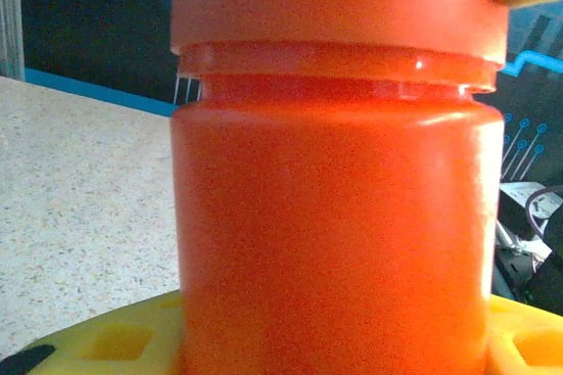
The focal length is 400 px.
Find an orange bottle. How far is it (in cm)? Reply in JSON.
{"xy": [337, 149], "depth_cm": 4.8}
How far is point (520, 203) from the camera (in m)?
0.603
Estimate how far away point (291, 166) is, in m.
0.049
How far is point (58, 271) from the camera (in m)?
0.327
